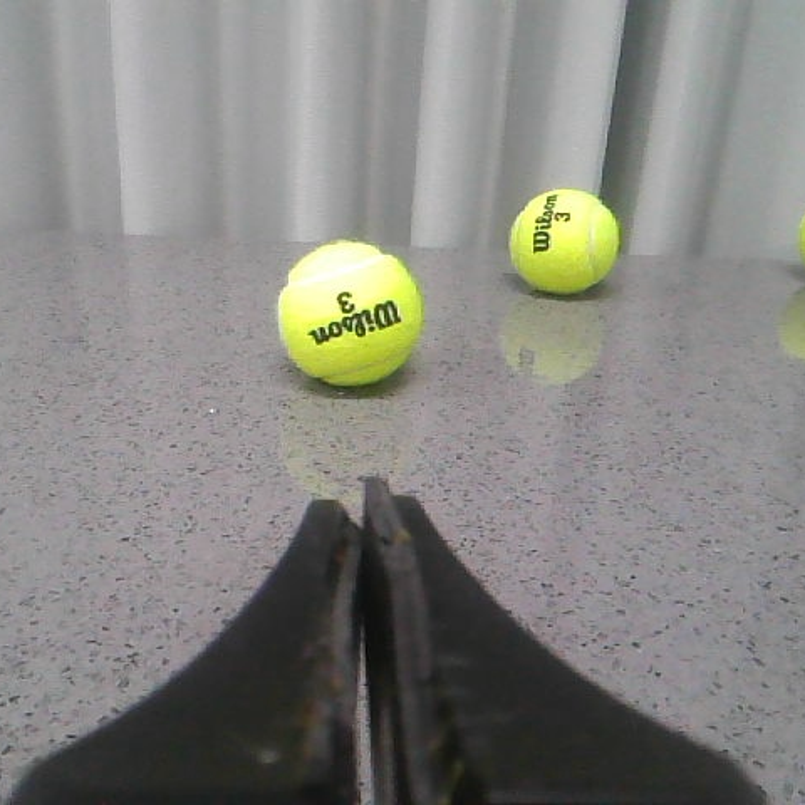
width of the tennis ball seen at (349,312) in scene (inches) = 2.4
